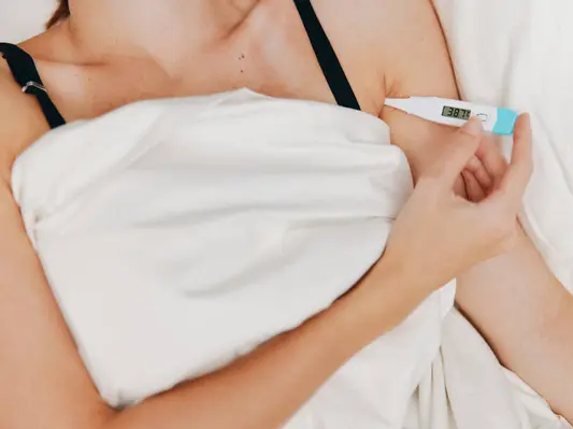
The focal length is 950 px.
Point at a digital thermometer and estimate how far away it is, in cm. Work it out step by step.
Pixel: (457, 113)
Edges: (385, 101), (515, 122)
Size in the image = sqrt((515 - 385)**2 + (122 - 101)**2) = 132 px
Real size ~ 10.6 cm
Distance from the camera = focal length * real size / size in the image = 950 * 10.6 / 132 = 76.3 cm
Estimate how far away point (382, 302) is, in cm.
68.4
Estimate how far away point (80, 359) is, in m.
0.65
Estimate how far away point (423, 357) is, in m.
0.72
